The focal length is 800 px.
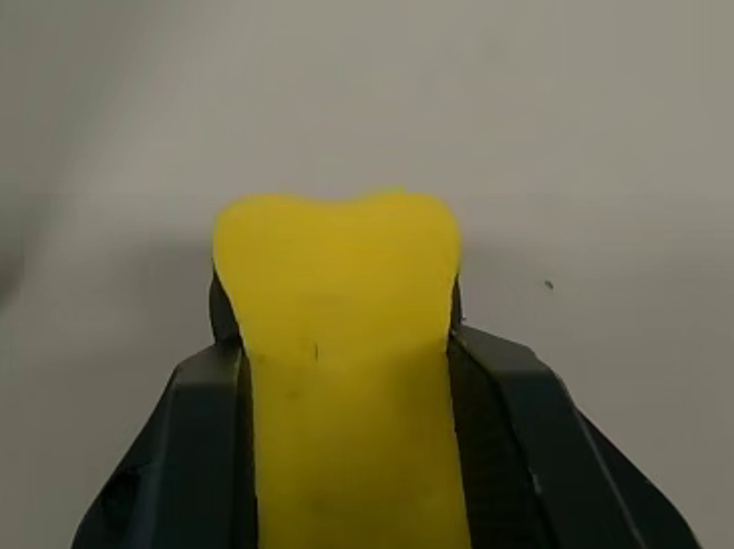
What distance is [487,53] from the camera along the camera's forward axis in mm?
145

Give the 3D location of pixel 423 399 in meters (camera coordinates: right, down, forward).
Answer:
(0.006, 0.014, 0.091)

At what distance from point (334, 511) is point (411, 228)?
0.038 meters

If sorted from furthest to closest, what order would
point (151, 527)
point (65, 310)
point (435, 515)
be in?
point (65, 310) > point (435, 515) > point (151, 527)

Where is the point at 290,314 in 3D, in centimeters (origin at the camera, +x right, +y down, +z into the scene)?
(-0.9, 0.5, 9.5)

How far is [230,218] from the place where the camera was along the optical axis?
10.1 centimetres

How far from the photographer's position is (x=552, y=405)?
0.249ft

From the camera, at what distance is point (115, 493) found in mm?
66

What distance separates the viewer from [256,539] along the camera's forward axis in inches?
3.04

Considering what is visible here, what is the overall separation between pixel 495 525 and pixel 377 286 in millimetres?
34

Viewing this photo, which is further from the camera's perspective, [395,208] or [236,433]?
[395,208]

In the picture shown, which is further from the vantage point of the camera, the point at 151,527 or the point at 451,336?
the point at 451,336

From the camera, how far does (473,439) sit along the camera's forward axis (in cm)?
8.3

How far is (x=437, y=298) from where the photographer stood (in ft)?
0.323

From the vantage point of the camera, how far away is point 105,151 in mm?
118

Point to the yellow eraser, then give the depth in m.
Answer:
[342, 413], 0.089 m

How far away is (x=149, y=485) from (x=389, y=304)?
0.041 m
